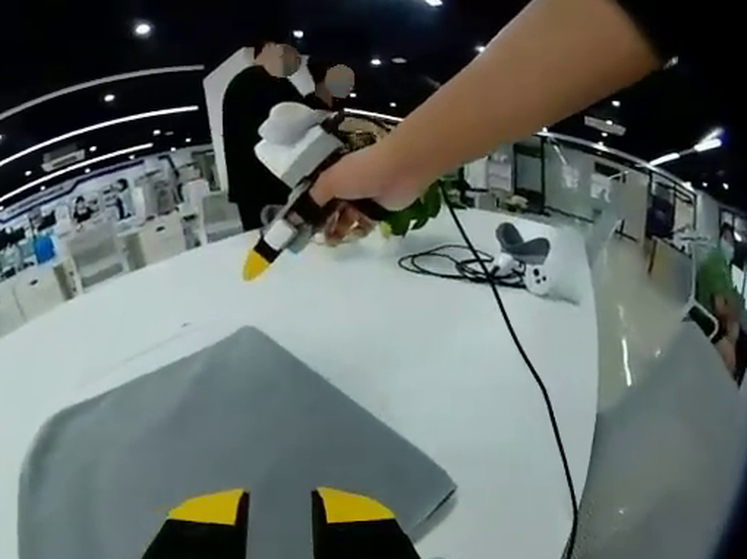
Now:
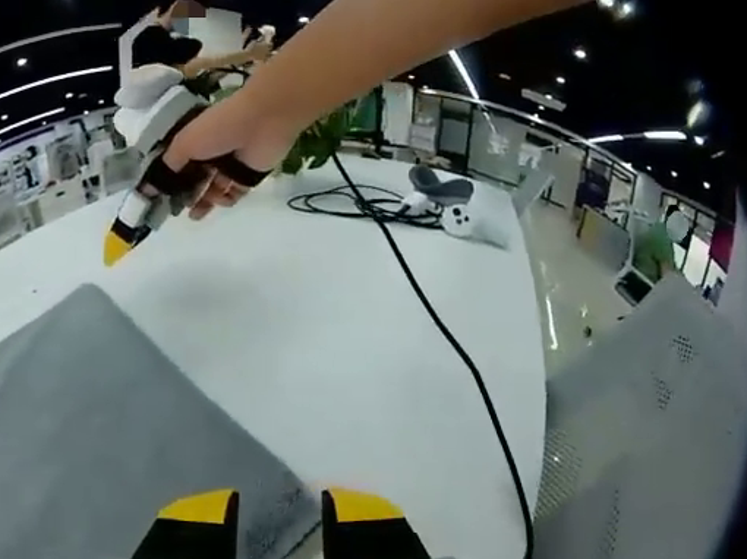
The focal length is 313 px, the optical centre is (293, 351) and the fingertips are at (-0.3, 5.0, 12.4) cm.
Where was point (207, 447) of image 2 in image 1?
[378, 459]
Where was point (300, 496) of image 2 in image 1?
[449, 498]
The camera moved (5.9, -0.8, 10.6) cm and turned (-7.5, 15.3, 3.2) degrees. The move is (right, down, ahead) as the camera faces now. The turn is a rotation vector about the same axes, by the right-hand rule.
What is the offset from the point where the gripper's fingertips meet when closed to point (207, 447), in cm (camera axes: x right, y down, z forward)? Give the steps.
In image 1: (378, 459)
Lens distortion: too large to triangulate
Depth ≈ 17.9 cm
Right of the camera ≈ -5.3 cm
Down from the camera ≈ 5.8 cm
Offset = (right, down, depth) − fingertips = (-5.3, 5.8, 17.9) − (-0.3, 5.0, 12.4) = (-5.0, 0.8, 5.5) cm
Would closing now pinch that exact spot? no
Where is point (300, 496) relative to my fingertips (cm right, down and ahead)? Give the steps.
In image 1: (449, 498)
Lens distortion: too large to triangulate
Depth ≈ 15.5 cm
Right of the camera ≈ 0.4 cm
Down from the camera ≈ 7.8 cm
Offset = (right, down, depth) − fingertips = (0.4, 7.8, 15.5) − (-0.3, 5.0, 12.4) = (0.7, 2.8, 3.1) cm
Would closing now pinch that exact spot? no
